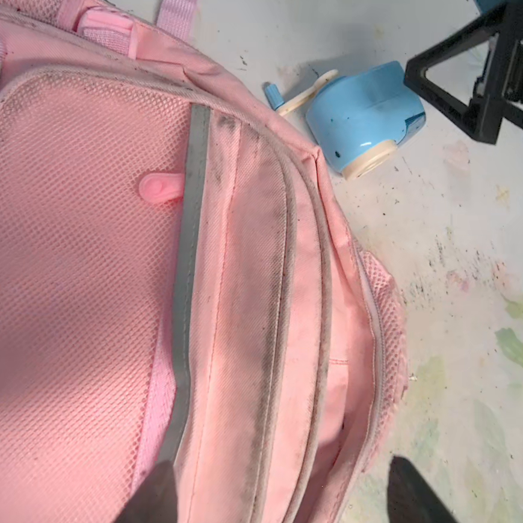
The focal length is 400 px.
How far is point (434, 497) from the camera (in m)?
0.08
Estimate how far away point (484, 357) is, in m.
0.37
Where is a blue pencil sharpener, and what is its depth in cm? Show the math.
Position in the image: (361, 118)
Edges: (339, 75), (358, 175)
Size in pixels = sqrt((358 - 339)^2 + (175 - 75)^2) = 102 px
True size: about 7.5 cm
Distance = focal length * true size / size in pixels = 400 * 7.5 / 102 = 29.4 cm
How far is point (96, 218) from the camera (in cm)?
21.1
